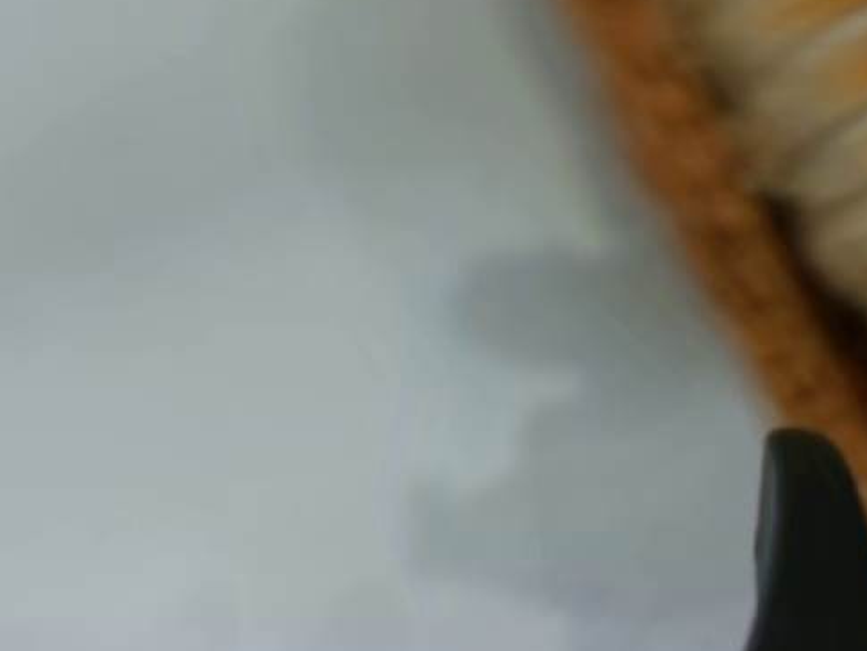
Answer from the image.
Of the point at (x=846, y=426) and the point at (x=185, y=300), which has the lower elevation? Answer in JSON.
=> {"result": "point at (x=185, y=300)"}
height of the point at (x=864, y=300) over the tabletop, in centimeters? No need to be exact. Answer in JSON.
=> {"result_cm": 6}
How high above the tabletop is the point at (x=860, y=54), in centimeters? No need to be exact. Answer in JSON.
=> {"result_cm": 7}
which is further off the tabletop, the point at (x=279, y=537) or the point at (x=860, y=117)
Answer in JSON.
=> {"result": "point at (x=860, y=117)"}
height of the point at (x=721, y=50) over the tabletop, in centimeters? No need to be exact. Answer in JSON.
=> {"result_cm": 6}
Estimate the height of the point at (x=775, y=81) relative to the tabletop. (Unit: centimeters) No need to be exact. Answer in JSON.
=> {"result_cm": 7}
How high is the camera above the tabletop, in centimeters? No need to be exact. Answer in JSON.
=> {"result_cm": 30}
